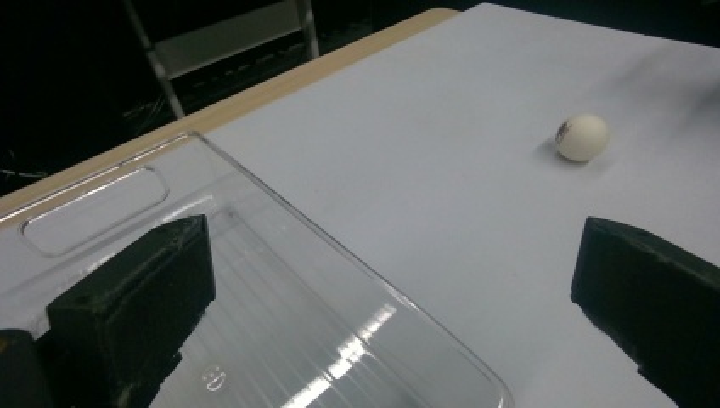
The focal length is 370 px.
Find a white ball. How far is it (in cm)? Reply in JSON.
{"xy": [583, 135], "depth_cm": 30.2}
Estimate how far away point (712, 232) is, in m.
0.26
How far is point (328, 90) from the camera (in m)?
0.47
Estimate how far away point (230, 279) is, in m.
0.27
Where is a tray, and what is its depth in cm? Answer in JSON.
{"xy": [311, 337], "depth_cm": 23.1}
